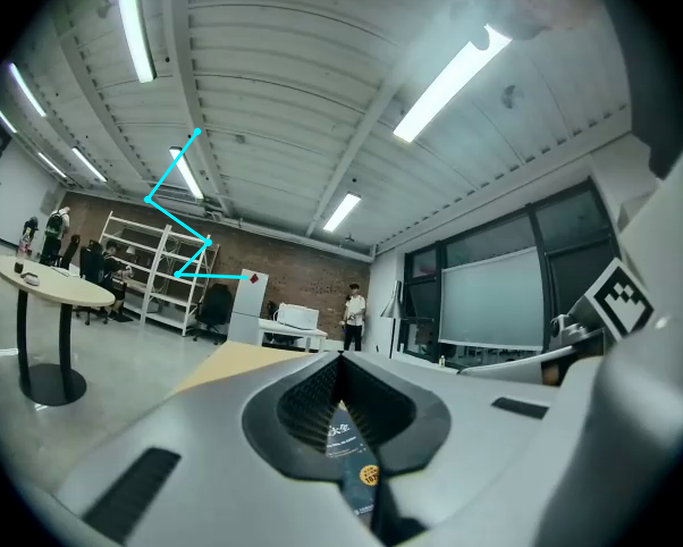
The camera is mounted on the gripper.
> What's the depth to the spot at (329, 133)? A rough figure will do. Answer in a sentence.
From where the picture was taken, the spot at (329, 133) is about 158 cm away.
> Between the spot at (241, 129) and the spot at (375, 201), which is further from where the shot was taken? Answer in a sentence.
Ranking the spot at (375, 201) and the spot at (241, 129) by depth, the farther comes out as the spot at (375, 201).
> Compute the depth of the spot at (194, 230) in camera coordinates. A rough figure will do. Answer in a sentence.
Measured from the camera, the spot at (194, 230) is 322 cm away.
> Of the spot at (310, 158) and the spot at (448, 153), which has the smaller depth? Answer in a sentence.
Of the two, the spot at (310, 158) and the spot at (448, 153), the one nearest the camera is the spot at (448, 153).
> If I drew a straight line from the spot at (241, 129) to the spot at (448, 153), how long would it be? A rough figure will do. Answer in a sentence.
The vector from the spot at (241, 129) to the spot at (448, 153) has a length of 248 cm.
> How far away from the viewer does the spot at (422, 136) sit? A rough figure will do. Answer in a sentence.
The spot at (422, 136) sits 143 cm from the camera.
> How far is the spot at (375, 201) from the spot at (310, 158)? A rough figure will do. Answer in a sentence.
The Euclidean distance from the spot at (375, 201) to the spot at (310, 158) measures 125 cm.
